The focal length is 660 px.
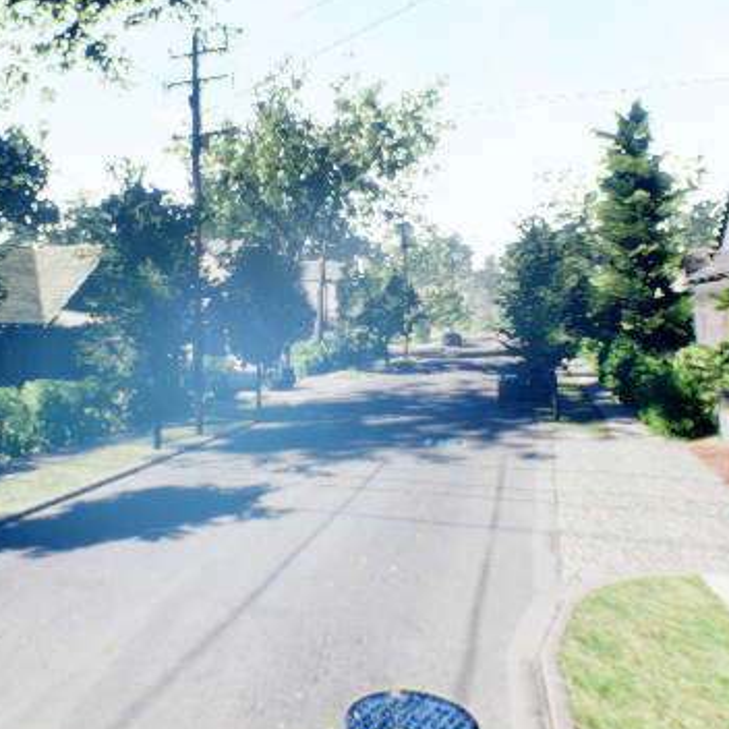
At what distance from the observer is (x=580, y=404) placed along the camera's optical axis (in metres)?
26.4

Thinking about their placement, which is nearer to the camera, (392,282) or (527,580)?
(527,580)

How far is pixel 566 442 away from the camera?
63.0 feet

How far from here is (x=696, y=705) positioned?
6549mm

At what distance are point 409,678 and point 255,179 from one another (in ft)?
107

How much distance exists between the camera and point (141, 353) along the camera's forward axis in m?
16.0

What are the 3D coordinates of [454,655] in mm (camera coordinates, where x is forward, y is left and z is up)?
(7454, -858, -2954)

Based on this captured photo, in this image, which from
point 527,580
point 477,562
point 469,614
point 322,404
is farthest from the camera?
point 322,404

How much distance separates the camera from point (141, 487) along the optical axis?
1390cm

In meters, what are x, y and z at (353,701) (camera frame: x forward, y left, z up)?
(6.49, 0.17, -3.02)

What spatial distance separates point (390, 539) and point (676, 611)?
401 centimetres

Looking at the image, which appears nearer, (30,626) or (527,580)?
(30,626)

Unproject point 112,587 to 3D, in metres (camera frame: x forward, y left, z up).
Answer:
(8.80, 3.38, -2.90)

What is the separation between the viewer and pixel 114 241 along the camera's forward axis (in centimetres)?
1645

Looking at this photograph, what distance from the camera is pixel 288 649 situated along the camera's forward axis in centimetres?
740

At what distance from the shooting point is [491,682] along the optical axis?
6.96 metres

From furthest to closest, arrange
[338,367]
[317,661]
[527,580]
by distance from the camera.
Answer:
[338,367], [527,580], [317,661]

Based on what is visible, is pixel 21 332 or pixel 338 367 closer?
pixel 21 332

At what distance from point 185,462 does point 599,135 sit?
3151cm

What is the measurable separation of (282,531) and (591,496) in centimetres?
608

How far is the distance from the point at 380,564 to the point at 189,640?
126 inches

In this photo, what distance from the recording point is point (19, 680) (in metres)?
6.51

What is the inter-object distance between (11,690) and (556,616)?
232 inches
